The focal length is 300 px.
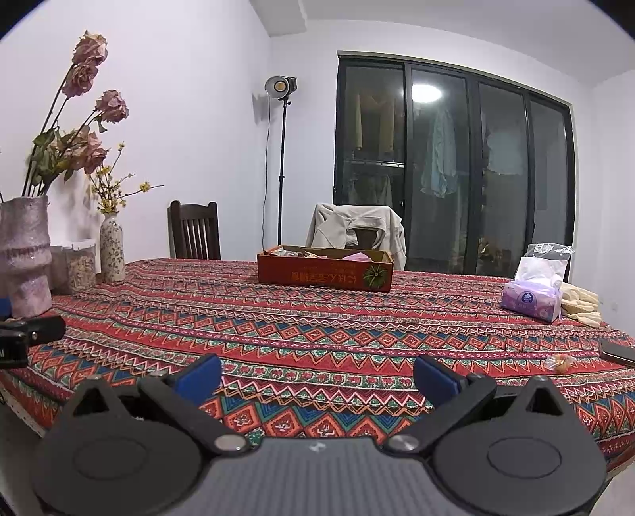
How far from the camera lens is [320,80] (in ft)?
6.33

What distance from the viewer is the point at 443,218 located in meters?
2.20

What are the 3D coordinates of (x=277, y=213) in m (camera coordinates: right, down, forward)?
(-0.312, -0.535, 2.114)

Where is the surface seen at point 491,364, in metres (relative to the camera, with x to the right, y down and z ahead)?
(0.227, 0.103, 0.333)

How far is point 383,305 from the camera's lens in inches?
22.54

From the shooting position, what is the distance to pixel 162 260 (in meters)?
0.97

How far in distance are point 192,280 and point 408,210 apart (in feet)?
6.24

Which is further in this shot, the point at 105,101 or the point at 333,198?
the point at 333,198

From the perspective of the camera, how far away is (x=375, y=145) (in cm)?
214.7

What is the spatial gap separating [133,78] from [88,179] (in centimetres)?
42.4

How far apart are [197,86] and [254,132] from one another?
78.8 centimetres

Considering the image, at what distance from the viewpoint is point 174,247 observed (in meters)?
1.15

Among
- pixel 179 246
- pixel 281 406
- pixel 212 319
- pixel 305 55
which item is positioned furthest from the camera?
pixel 305 55

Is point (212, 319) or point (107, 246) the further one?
point (107, 246)

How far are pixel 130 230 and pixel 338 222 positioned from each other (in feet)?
3.42

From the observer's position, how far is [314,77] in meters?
1.93

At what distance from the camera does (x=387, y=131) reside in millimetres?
2104

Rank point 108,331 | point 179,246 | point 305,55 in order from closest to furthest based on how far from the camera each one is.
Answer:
point 108,331 → point 179,246 → point 305,55

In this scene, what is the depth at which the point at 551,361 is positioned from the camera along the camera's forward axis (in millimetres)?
317

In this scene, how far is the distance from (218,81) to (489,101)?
217.2cm

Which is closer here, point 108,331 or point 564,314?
point 108,331

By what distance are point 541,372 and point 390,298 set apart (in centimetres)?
37.1

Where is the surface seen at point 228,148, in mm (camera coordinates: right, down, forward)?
(-531, -806, 1534)
